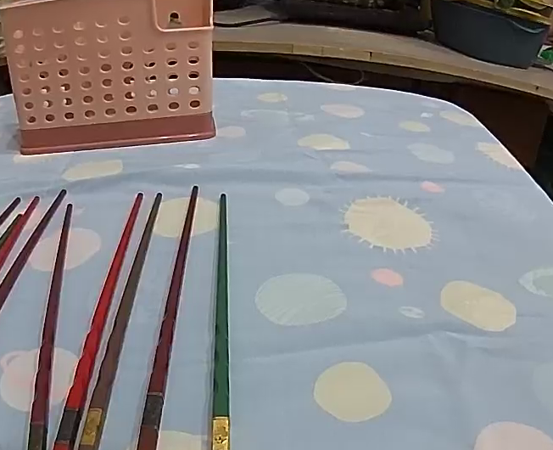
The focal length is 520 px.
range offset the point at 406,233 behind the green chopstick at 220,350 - 10.7 centimetres
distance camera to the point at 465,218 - 37.9 centimetres
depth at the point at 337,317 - 27.2 centimetres
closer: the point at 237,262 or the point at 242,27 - the point at 237,262
